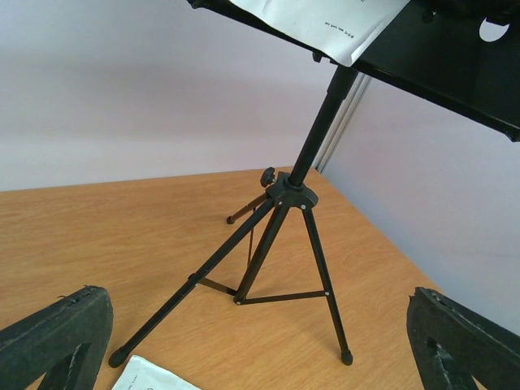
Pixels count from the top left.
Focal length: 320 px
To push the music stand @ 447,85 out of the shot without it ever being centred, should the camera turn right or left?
left
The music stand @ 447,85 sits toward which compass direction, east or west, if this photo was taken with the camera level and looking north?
east
